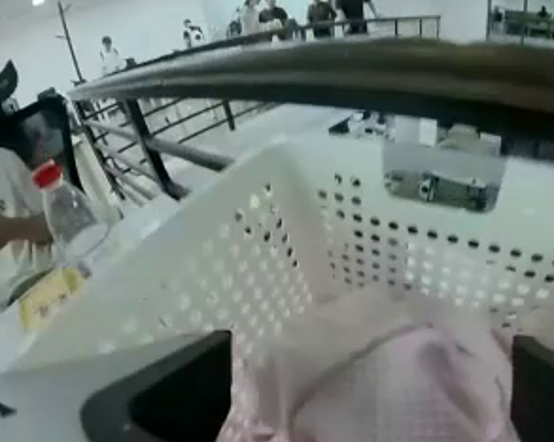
Estimate, in the real 3D scene, the distance from the spot at pixel column 267, row 59 to the spot at pixel column 390, row 51.
Answer:
Just about 18.6 cm.
farther from camera: the spot at pixel column 261, row 99 or the spot at pixel column 380, row 76?
Answer:
The spot at pixel column 261, row 99 is further.
camera to the spot at pixel column 146, row 91 distance pls
Answer:
Close to 70.2 cm.
Looking at this photo, would you say the spot at pixel column 271, row 74 is nearer to the camera than the spot at pixel column 390, row 51? Reply YES or NO.
Answer:
NO
In this picture, how far from the camera is the spot at pixel column 549, row 76?
Answer:
Close to 13.8 cm.
how far away is the spot at pixel column 146, row 91 from the spot at pixel column 261, row 99
Answer:
Around 44.9 cm.
If I'm looking through this camera, how far away is the spot at pixel column 267, row 59?
Answer:
36.6 cm.
